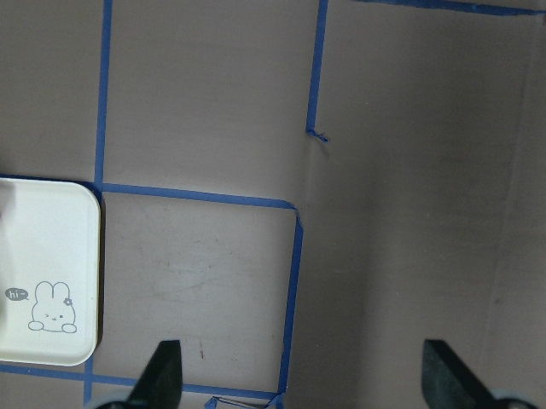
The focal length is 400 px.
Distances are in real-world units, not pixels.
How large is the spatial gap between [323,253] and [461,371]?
1.150 ft

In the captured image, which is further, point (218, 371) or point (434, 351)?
point (218, 371)

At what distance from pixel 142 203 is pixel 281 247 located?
0.174m

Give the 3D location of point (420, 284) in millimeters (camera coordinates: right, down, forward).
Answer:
(174, 94, 474)

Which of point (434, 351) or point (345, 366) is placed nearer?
point (434, 351)

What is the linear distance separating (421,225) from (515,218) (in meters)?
0.111

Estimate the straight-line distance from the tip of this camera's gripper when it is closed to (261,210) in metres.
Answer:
0.313

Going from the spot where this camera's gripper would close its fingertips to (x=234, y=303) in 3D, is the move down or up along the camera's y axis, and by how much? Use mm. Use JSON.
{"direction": "down", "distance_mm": 61}

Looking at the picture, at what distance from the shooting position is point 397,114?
0.454m

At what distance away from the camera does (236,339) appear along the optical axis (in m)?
0.484

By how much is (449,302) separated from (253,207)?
10.29 inches

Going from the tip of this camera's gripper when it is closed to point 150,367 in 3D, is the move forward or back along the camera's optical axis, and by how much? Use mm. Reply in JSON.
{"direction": "back", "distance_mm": 37}

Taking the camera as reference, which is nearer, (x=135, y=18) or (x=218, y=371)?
(x=135, y=18)

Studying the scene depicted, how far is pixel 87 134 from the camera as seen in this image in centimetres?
46.0

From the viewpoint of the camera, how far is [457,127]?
0.454m

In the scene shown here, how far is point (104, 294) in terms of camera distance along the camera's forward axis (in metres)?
0.480

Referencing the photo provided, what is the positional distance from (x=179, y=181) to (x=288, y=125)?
5.63 inches

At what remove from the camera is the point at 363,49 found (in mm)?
447

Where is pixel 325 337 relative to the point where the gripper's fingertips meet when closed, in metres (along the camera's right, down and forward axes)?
(0.049, 0.103, 0.322)

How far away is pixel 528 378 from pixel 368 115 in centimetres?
37.9

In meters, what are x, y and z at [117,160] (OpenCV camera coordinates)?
(-0.185, -0.053, 0.463)

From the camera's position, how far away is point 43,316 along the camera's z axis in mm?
482

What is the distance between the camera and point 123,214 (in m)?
0.470

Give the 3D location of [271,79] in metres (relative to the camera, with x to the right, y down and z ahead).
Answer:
(-0.004, -0.145, 0.451)

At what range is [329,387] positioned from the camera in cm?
48.9
